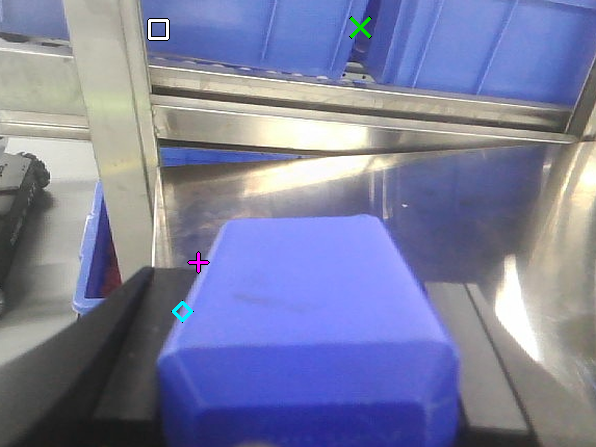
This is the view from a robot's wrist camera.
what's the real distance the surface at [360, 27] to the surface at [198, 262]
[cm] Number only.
41.7
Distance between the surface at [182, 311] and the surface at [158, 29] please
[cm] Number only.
57.7
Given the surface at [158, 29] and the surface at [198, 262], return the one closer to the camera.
surface at [198, 262]
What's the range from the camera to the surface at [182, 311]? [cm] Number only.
8.2
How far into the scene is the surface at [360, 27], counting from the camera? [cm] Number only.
68.9
